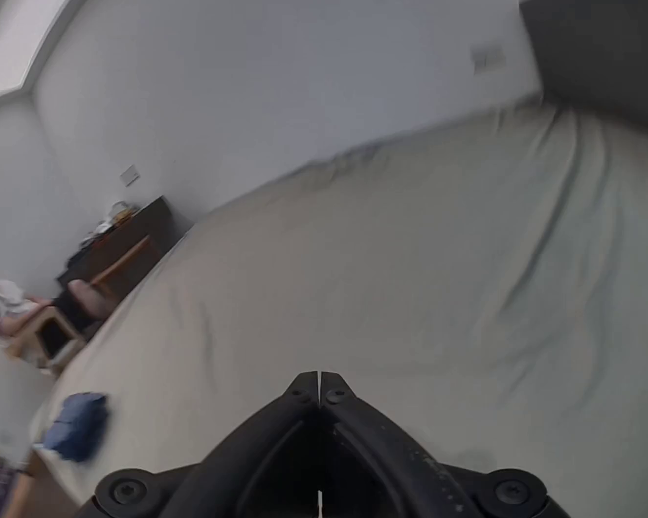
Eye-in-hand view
(1) How far does the camera sit from the surface at <164, 85> in centimeters? A rough figure will do. Leave out the unit.
Solution: 118
(2) How far does the camera sit from the surface at <313, 151> in centimeters? A rough figure will do. Leave out the unit.
Solution: 134
(3) How far does the camera sit from the surface at <148, 243> in centimeters? A rough figure will do. Leave out the unit.
Solution: 136
